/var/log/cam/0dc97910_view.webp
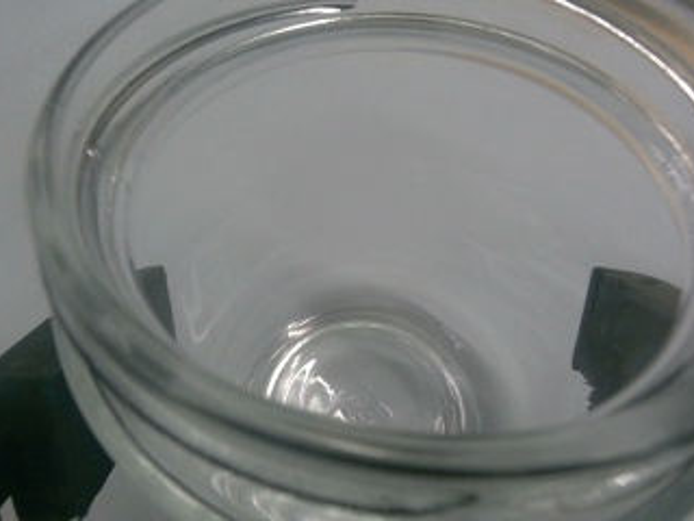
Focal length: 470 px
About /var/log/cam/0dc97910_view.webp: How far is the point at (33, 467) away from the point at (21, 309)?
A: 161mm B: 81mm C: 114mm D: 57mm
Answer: C
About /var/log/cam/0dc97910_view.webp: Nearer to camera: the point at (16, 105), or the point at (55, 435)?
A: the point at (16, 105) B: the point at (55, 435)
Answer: B
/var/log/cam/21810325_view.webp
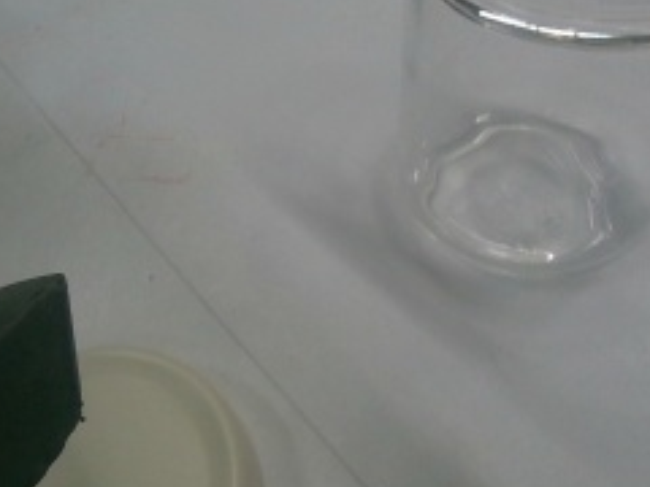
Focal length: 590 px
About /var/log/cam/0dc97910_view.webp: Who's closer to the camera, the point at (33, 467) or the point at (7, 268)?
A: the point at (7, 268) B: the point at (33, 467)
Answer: B
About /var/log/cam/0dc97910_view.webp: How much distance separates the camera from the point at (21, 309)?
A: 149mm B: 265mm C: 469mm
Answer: A
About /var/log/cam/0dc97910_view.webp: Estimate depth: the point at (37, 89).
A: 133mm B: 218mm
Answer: B
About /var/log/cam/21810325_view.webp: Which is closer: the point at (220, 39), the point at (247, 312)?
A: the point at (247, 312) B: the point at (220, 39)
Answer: A
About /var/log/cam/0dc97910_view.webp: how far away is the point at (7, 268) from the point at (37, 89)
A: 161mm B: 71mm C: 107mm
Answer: C
